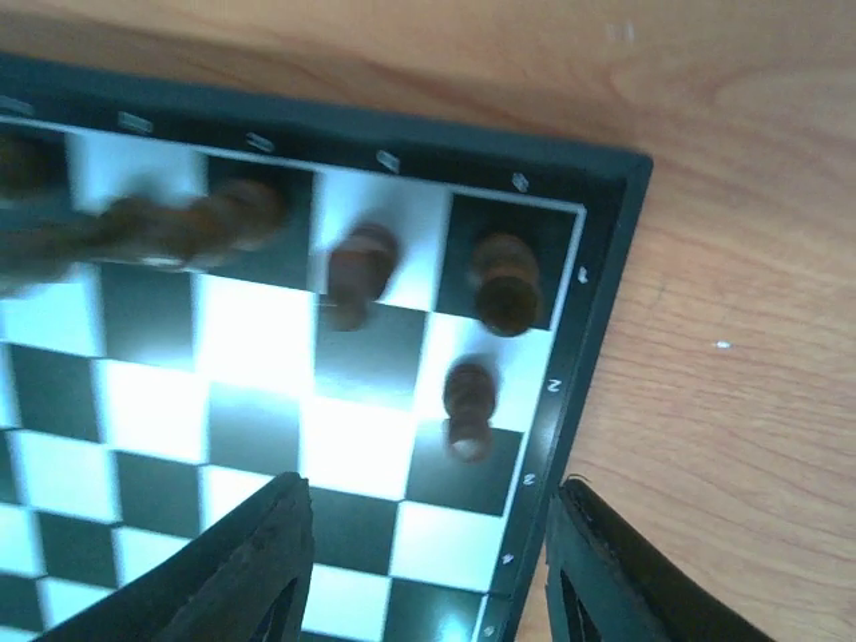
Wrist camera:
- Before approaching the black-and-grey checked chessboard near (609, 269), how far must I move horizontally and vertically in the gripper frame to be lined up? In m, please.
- 0.043 m right; 0.026 m up.
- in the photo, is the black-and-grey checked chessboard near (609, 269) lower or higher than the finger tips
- Higher.
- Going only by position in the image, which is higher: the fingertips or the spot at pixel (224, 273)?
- The spot at pixel (224, 273).
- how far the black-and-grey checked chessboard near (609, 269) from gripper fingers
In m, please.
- 0.073 m.
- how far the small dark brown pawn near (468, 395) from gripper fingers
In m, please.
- 0.043 m.
